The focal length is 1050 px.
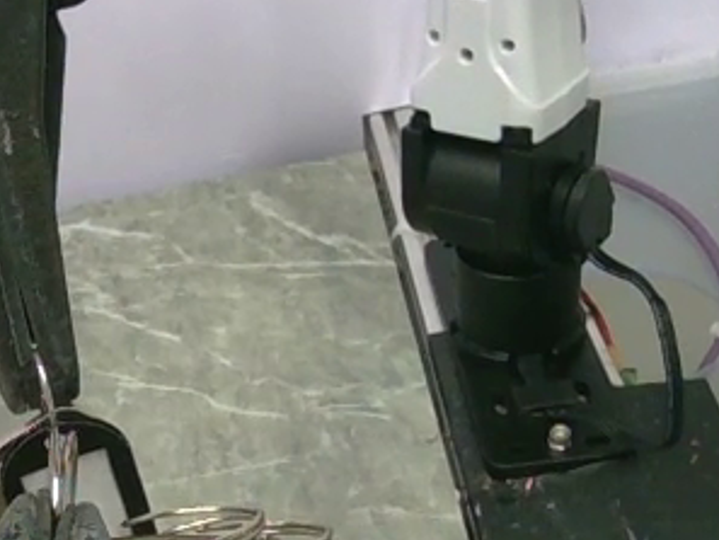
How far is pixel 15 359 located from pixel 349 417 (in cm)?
43.6

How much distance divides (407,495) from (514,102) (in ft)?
0.629

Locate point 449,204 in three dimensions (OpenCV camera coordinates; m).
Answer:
(0.038, -0.029, 0.515)

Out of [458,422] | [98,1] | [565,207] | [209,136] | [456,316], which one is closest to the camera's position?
[565,207]

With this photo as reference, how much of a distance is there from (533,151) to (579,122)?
0.037m

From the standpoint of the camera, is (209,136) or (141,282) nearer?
(141,282)

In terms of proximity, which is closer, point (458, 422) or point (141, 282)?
point (458, 422)

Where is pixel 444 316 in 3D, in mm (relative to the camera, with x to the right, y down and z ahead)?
(46, 28, 629)

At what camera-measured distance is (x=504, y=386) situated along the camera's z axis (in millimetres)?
567

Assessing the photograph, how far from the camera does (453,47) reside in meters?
0.479

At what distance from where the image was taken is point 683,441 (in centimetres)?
53.8

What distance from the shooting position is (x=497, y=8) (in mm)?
461

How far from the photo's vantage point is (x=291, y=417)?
580 mm

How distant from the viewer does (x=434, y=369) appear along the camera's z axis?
597 millimetres

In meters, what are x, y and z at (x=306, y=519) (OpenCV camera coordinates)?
(-0.026, 0.123, 0.519)

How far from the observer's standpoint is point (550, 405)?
1.807 feet

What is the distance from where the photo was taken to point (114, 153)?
2.709ft

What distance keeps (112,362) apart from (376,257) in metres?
0.182

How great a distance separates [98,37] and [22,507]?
0.690 metres

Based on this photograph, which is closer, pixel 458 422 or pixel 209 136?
pixel 458 422

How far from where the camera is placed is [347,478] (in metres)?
0.541

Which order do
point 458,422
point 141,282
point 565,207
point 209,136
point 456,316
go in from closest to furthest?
point 565,207 < point 458,422 < point 456,316 < point 141,282 < point 209,136

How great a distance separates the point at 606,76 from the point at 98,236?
0.389 meters
